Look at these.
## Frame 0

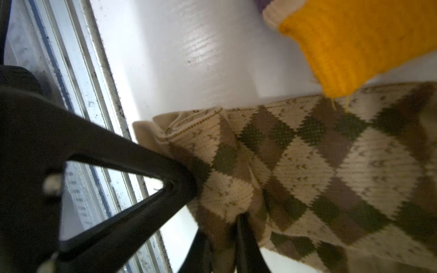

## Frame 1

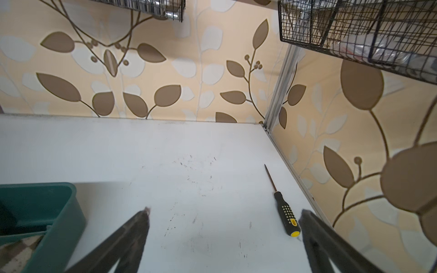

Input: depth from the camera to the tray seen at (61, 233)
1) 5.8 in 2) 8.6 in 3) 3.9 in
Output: 2) 8.6 in
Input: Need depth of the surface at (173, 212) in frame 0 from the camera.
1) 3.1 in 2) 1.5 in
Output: 1) 3.1 in
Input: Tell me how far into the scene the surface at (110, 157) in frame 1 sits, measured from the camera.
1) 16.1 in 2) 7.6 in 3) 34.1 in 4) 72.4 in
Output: 1) 16.1 in
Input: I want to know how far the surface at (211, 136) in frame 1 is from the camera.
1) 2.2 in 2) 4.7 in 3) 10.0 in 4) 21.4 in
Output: 4) 21.4 in
